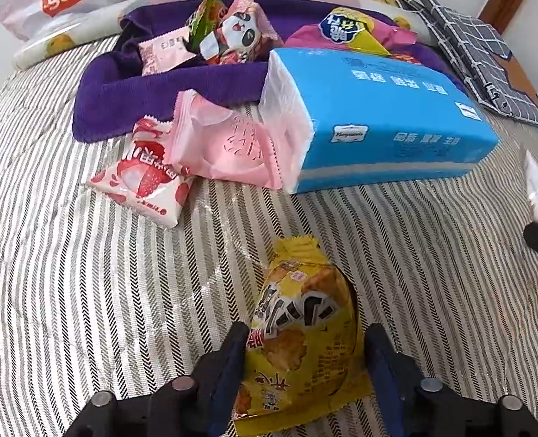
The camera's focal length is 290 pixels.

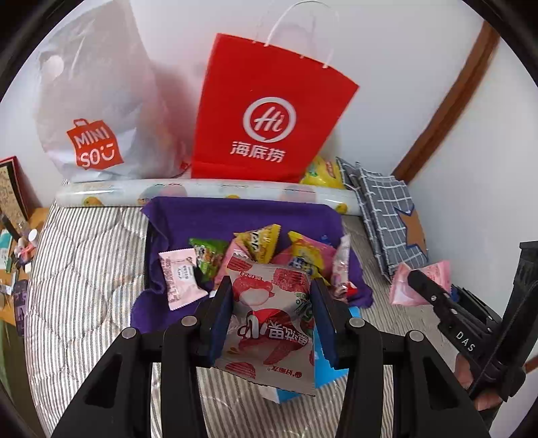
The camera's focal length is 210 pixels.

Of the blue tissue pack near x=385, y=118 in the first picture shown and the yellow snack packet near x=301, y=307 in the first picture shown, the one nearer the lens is the yellow snack packet.
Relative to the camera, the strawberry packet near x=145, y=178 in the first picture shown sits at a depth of fifteen centimetres.
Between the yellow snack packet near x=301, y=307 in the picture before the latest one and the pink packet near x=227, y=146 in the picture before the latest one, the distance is ten centimetres.
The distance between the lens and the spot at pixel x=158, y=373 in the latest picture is eighteen centimetres.
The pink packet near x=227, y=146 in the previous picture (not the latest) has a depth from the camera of fifteen centimetres.
